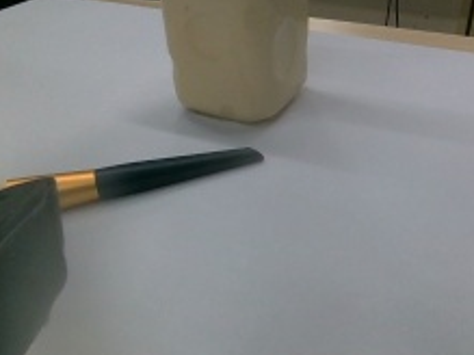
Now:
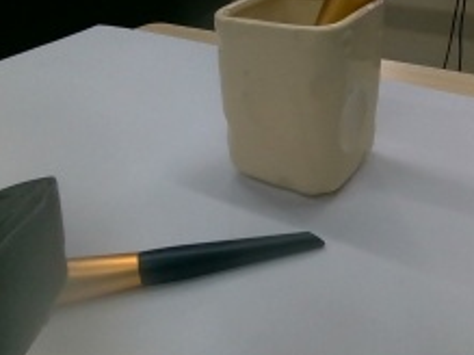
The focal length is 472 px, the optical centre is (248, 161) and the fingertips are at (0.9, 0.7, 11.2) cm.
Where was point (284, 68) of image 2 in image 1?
out of view
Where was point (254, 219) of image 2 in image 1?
[200, 144]
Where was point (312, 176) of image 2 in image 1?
[251, 104]
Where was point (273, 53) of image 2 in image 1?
out of view
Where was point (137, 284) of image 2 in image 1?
[95, 197]
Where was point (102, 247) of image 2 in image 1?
[60, 169]
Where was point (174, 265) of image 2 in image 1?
[128, 179]
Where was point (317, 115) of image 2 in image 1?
[251, 43]
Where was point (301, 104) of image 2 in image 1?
[237, 33]
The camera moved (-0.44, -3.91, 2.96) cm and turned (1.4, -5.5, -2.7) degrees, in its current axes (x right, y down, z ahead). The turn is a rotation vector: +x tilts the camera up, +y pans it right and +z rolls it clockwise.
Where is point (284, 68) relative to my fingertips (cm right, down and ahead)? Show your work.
Same point in image 1: out of view, so can't triangulate
Depth by eye ≈ 24.9 cm
Right of the camera = (x − centre x) × depth ÷ focal length = (284 − 248) × 24.9 ÷ 472 = 1.9 cm
Down from the camera = (y − centre y) × depth ÷ focal length = (68 − 161) × 24.9 ÷ 472 = -4.9 cm
Offset = (right, down, depth) − fingertips = (1.9, -4.9, 24.9) − (0.9, 0.7, 11.2) = (1.0, -5.6, 13.7) cm
Between the fingers? no
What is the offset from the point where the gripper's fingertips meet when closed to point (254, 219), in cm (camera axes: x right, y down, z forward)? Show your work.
Same point in image 1: (200, 144)
Lens distortion: small
Corrected for the turn = (200, 144) rotated by (-1.4, 5.5, 2.7) degrees = (246, 154)
Shift in y = 154 − 219 = -65 px
Pixels from centre = 154 − 161 = -7 px
Depth = (focal length × move down − pixels from centre × move ahead) ÷ shift = (472 × (-3.91) − (-7) × 2.96) ÷ (-65) = (-1845.52 − (-20.72)) ÷ (-65) = -1824.8 ÷ (-65) = 28.1 cm
Right of the camera = (x − centre x) × depth ÷ focal length = (254 − 248) × 28.1 ÷ 472 = 0.4 cm
Down from the camera = (y − centre y) × depth ÷ focal length = (219 − 161) × 28.1 ÷ 472 = 3.5 cm
Offset = (right, down, depth) − fingertips = (0.4, 3.5, 28.1) − (0.9, 0.7, 11.2) = (-0.5, 2.8, 16.9) cm
Between the fingers? no
